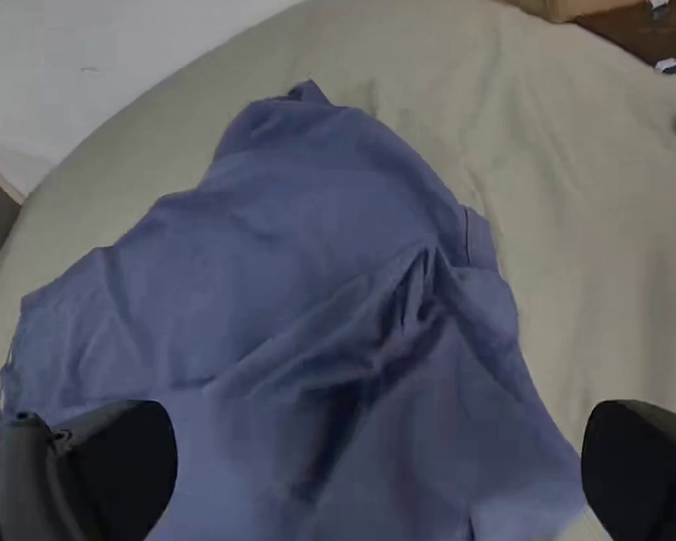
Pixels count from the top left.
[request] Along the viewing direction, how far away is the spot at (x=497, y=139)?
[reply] 0.277 metres.
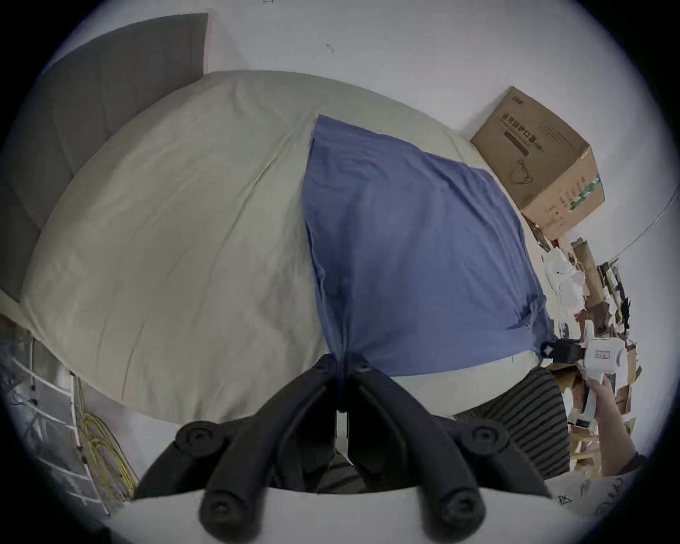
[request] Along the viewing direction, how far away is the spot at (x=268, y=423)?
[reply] 0.051 metres.
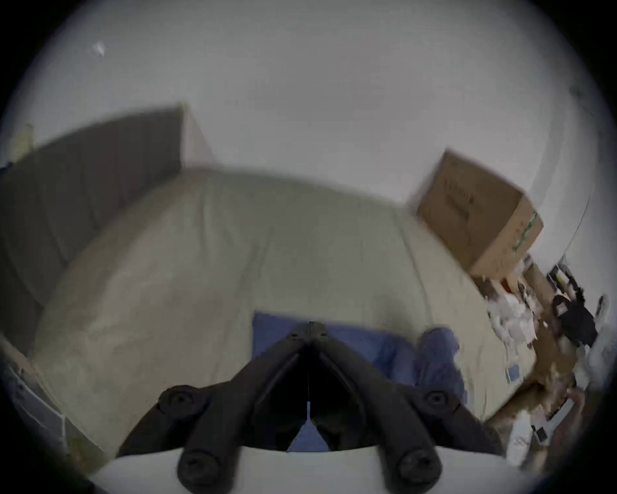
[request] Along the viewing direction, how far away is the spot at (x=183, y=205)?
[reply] 0.401 metres.
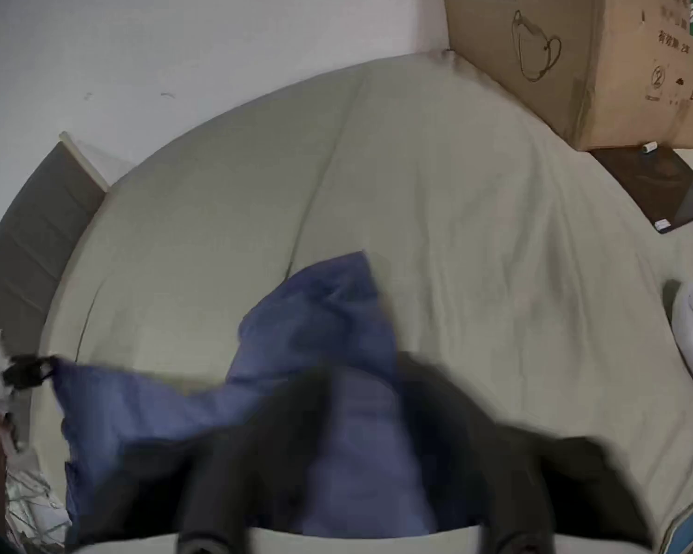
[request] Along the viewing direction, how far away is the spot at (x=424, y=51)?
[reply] 0.572 metres.
